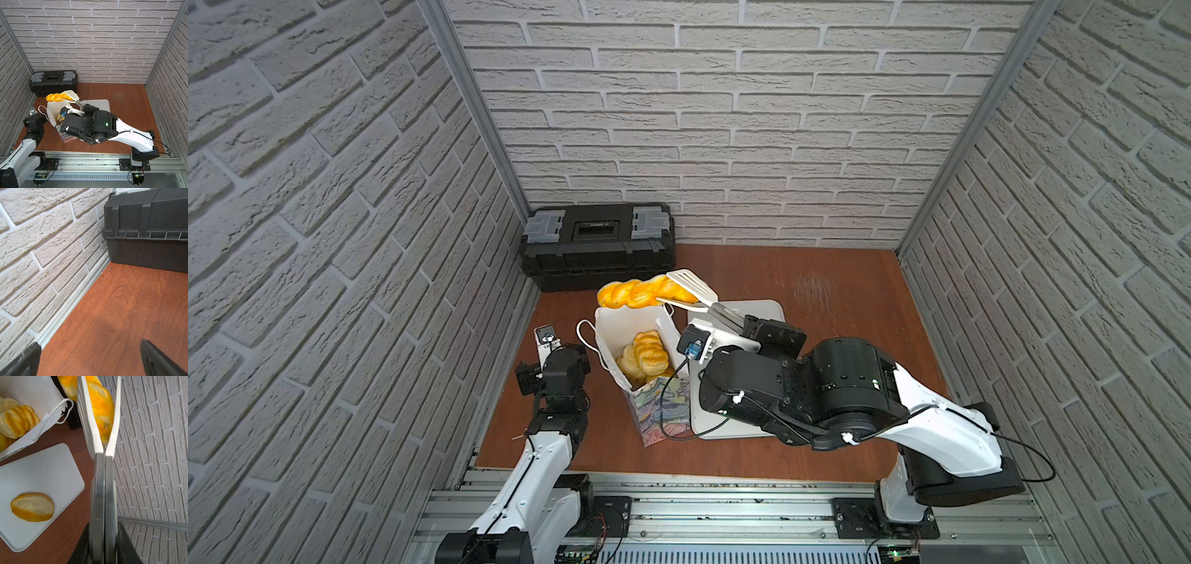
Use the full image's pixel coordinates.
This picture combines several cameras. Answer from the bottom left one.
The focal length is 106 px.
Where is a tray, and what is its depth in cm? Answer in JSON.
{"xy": [32, 467], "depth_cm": 42.3}
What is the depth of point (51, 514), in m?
0.42
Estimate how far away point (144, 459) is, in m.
0.65
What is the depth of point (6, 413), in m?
0.25
